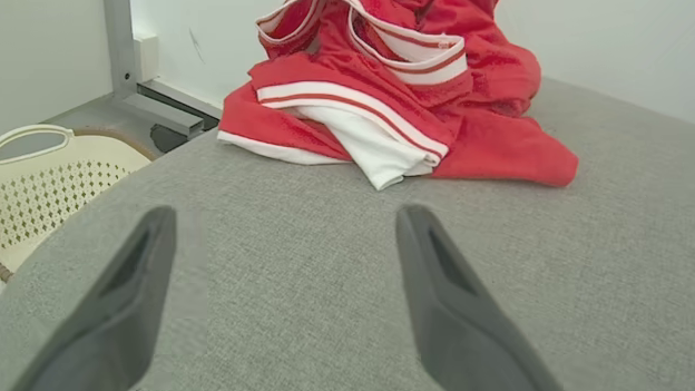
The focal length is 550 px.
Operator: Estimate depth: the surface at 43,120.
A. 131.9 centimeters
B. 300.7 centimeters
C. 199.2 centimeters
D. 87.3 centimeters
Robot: D
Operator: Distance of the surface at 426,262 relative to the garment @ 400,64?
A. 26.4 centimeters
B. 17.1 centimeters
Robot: A
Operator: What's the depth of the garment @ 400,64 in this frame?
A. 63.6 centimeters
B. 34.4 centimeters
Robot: B
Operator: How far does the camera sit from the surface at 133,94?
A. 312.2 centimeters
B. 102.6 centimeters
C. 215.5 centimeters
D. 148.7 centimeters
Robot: B
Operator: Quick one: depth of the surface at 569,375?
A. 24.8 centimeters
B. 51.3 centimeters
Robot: A
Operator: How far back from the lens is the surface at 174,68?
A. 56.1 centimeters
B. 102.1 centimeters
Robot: B
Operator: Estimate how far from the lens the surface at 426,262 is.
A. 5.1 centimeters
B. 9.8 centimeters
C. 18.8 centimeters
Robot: B
